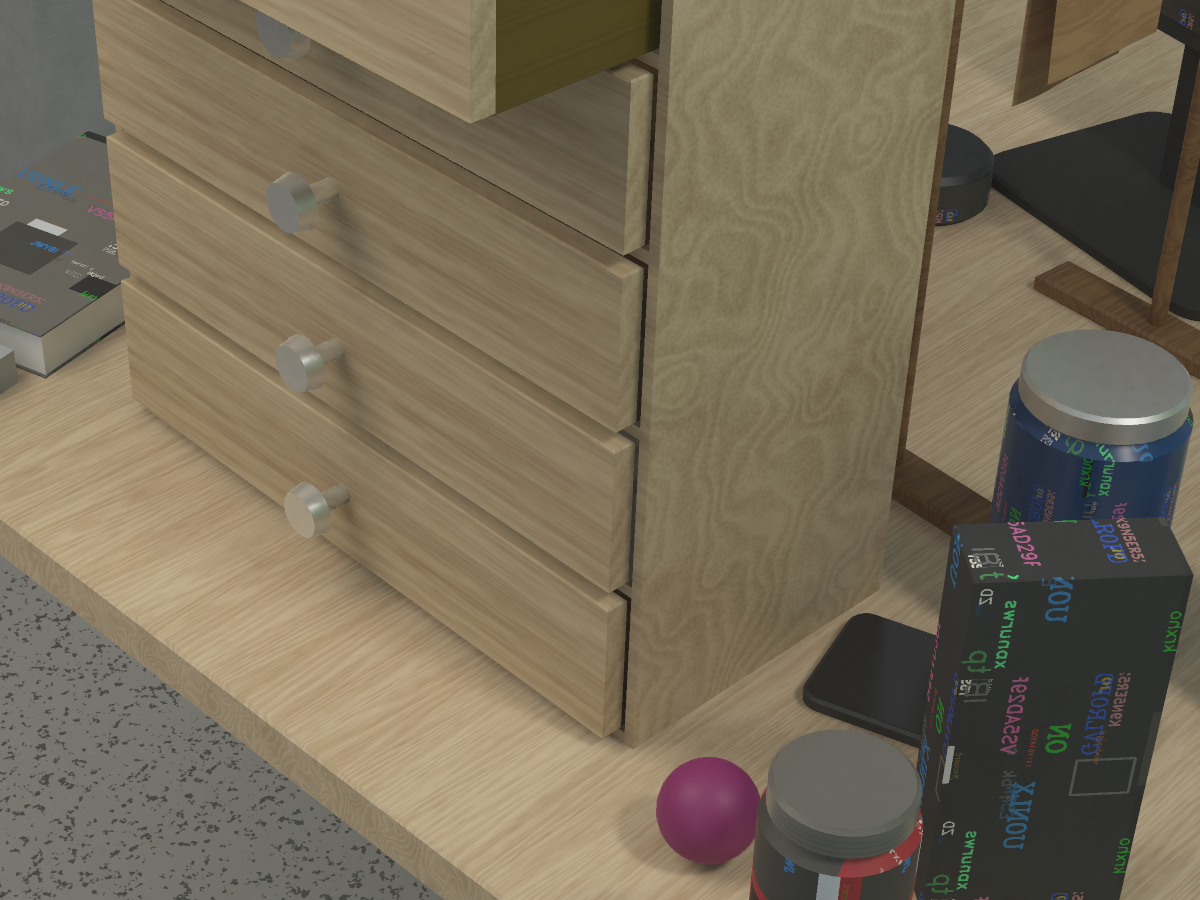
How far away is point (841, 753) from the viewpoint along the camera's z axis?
2.860ft

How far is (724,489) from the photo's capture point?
1.038 meters

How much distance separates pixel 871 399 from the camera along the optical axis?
1094 millimetres

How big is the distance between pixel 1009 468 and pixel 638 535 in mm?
196

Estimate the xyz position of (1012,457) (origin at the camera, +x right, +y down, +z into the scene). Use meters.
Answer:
(0.192, 0.003, 1.091)

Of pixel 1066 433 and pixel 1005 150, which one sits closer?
pixel 1066 433

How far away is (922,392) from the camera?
1.330m

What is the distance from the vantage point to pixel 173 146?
45.18 inches

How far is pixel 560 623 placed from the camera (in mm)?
1063

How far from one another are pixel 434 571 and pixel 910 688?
0.765 feet

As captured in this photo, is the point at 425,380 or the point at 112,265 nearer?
the point at 425,380

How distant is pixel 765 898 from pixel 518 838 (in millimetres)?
185

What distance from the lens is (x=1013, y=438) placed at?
1.087 m

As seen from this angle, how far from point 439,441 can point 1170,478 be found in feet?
1.102

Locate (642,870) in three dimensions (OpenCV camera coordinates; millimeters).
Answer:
(18, 183, 1019)

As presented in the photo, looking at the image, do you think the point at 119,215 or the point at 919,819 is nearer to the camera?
the point at 919,819

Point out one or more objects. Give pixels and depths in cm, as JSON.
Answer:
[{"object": "jar", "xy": [838, 821], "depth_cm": 84.3}]

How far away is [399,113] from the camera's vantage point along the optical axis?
99.9 centimetres
